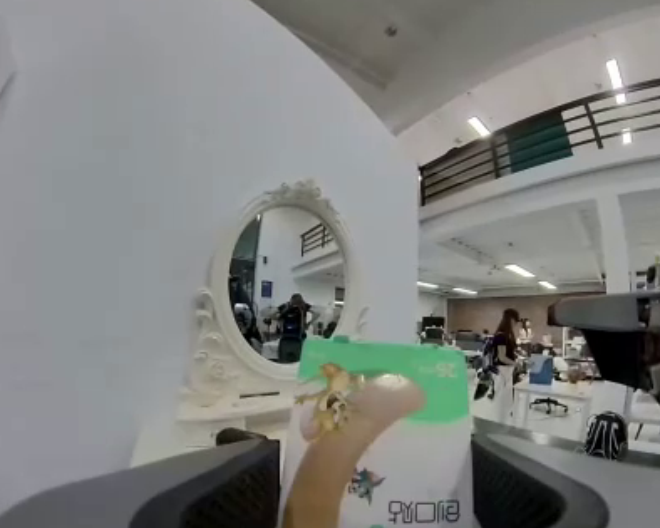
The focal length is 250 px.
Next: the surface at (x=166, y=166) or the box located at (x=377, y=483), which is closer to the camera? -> the box located at (x=377, y=483)
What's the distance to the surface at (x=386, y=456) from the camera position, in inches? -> approx. 3.2 in
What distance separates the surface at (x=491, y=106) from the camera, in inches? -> approx. 158.3 in
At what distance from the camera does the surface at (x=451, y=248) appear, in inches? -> approx. 164.9 in
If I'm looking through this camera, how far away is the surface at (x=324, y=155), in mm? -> approx. 1059 mm
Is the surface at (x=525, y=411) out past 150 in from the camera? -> no
